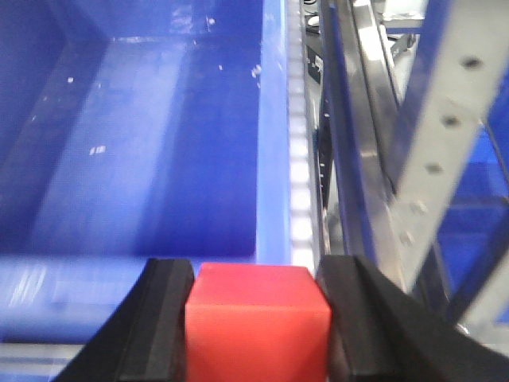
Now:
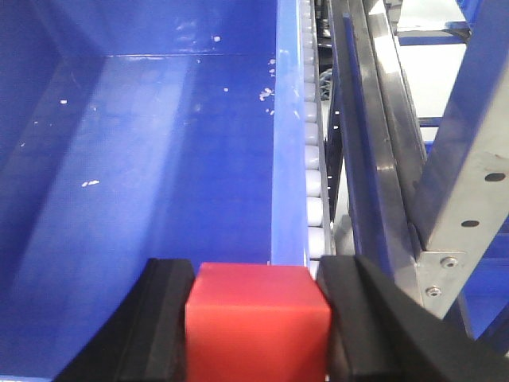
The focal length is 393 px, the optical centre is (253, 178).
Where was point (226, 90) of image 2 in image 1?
[221, 68]
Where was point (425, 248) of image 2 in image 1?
[397, 196]
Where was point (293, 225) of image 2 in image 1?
[274, 152]
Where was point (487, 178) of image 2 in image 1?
[444, 125]
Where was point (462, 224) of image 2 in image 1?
[427, 171]
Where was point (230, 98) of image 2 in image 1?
[224, 74]
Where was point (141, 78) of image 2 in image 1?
[141, 58]
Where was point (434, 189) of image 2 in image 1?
[403, 140]
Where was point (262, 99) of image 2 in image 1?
[254, 75]
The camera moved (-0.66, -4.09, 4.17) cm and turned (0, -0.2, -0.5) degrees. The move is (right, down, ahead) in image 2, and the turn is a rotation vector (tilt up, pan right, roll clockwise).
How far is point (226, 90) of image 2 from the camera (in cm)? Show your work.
In image 1: (221, 68)
Lens distortion: small
Without the rotation = (221, 68) rotated by (0, 0.2, 0.5) degrees = (223, 68)
Parallax in y = 68 − 90 = -22 px
Pixels from centre = 68 − 178 = -110 px
Depth = (focal length × move down − pixels from centre × move ahead) / parallax = (393 × (-4.09) − (-110) × 4.17) / (-22) = (-1607.37 − (-458.7)) / (-22) = -1148.67 / (-22) = 52.2 cm
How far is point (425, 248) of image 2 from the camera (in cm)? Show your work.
In image 1: (397, 196)
Lens distortion: small
Without the rotation = (397, 196) rotated by (0, 0.2, 0.5) degrees = (398, 197)
Parallax in y = 197 − 248 = -51 px
Pixels from centre = 197 − 178 = 19 px
Depth = (focal length × move down − pixels from centre × move ahead) / parallax = (393 × (-4.09) − 19 × 4.17) / (-51) = (-1607.37 − 79.23) / (-51) = -1686.6 / (-51) = 33.1 cm
